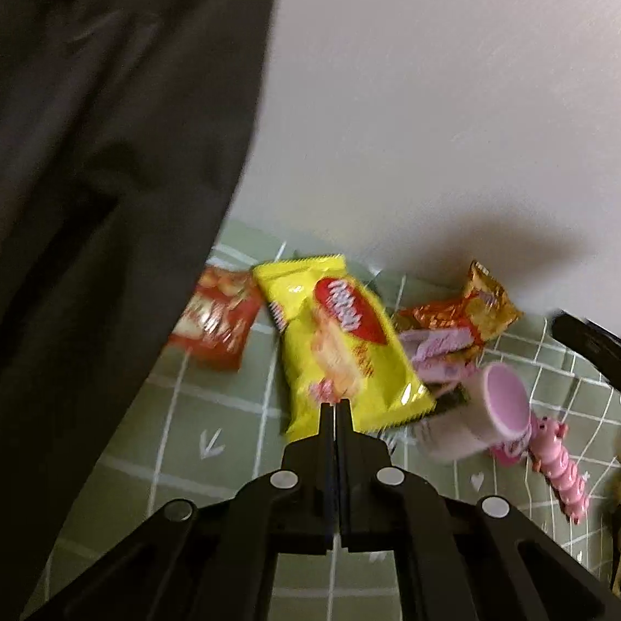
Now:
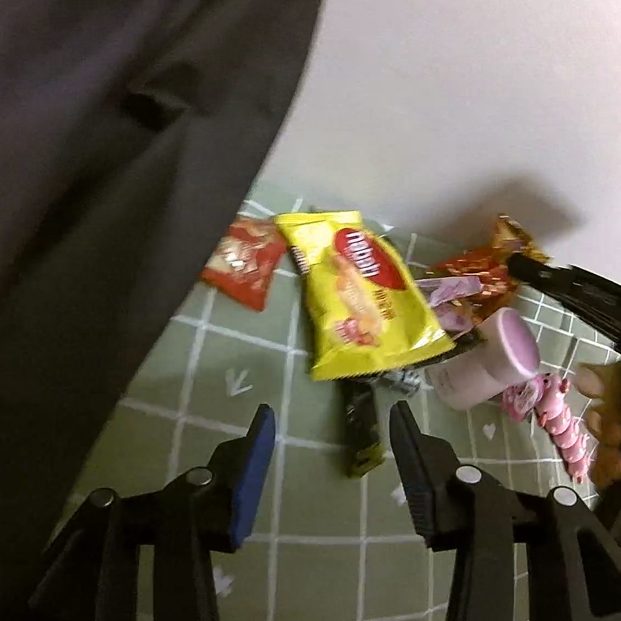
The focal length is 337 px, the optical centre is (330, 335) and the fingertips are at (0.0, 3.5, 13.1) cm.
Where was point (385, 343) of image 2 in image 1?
[362, 403]
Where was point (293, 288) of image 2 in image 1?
[270, 345]
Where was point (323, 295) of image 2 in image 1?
[298, 354]
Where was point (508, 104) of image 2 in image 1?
[498, 131]
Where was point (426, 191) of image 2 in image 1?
[412, 231]
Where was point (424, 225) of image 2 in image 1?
[415, 265]
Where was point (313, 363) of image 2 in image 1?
[288, 424]
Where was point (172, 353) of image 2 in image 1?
[148, 413]
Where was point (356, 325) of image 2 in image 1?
[332, 385]
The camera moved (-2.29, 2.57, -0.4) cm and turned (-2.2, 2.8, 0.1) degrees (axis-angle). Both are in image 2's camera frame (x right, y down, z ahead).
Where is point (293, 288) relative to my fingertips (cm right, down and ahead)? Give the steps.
Same point in image 1: (270, 345)
Lens distortion: small
With the camera's turn undone = (270, 345) rotated by (2.2, -2.8, -0.1) degrees = (253, 332)
Disparity in y = 332 - 288 = 44 px
Pixels from centre = 332 - 335 = -3 px
Depth = (focal length · move down - pixels from centre · move ahead) / disparity = (337 · 2.57 - (-3) · (-0.4)) / 44 = (866.09 - 1.2) / 44 = 864.89 / 44 = 19.7 cm
Right of the camera = (x - centre x) · depth / focal length = (293 - 330) · 19.7 / 337 = -2.2 cm
Down from the camera = (y - centre y) · depth / focal length = (288 - 335) · 19.7 / 337 = -2.7 cm
From the fingertips = (right, down, depth) - fingertips = (-2.2, -2.7, 19.7) - (0.0, 3.5, 13.1) = (-2.2, -6.2, 6.6) cm
Would closing now pinch that exact spot? no
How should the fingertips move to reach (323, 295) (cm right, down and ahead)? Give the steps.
Same point in image 1: (298, 354)
Lens distortion: small
With the camera's turn undone = (298, 354) rotated by (2.2, -2.8, -0.1) degrees = (281, 341)
Disparity in y = 341 - 295 = 46 px
Pixels from centre = 341 - 335 = 6 px
Depth = (focal length · move down - pixels from centre · move ahead) / disparity = (337 · 2.57 - 6 · (-0.4)) / 46 = (866.09 - (-2.4)) / 46 = 868.49 / 46 = 18.9 cm
Right of the camera = (x - centre x) · depth / focal length = (323 - 330) · 18.9 / 337 = -0.4 cm
Down from the camera = (y - centre y) · depth / focal length = (295 - 335) · 18.9 / 337 = -2.2 cm
From the fingertips = (right, down, depth) - fingertips = (-0.4, -2.2, 18.9) - (0.0, 3.5, 13.1) = (-0.4, -5.7, 5.8) cm
Would closing now pinch that exact spot? no
